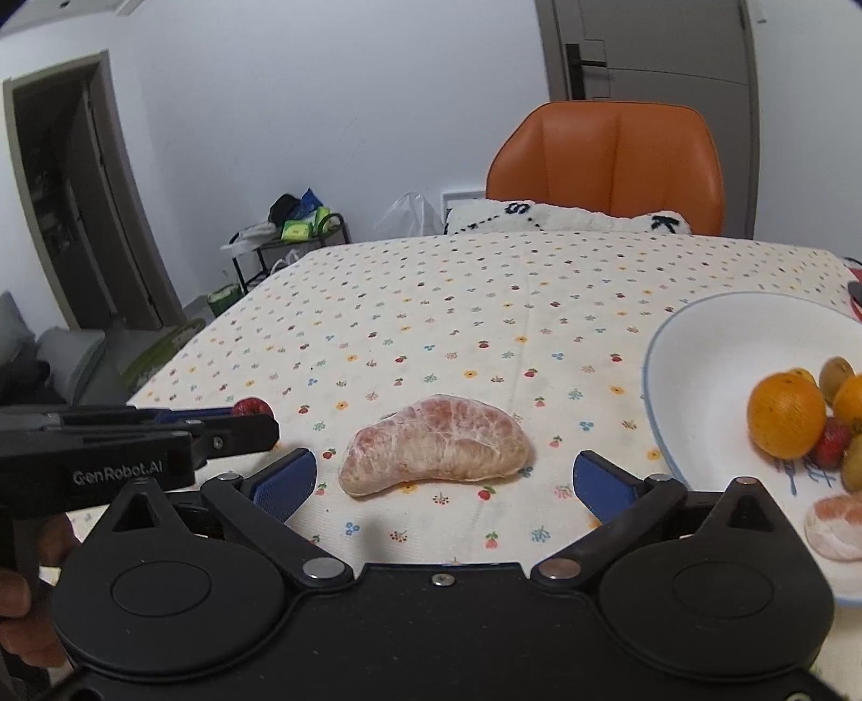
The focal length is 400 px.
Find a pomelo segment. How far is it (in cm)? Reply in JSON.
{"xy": [438, 444], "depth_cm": 18.3}
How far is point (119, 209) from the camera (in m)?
1.863
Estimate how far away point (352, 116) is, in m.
1.522
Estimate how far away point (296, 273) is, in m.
0.462
